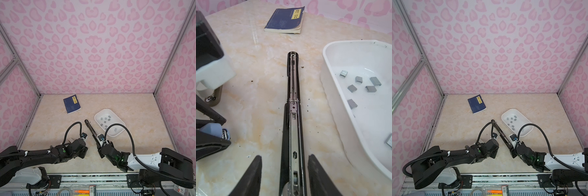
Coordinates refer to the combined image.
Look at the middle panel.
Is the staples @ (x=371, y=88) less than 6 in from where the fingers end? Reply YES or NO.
NO.
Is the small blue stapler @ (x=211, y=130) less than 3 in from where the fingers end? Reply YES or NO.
NO.
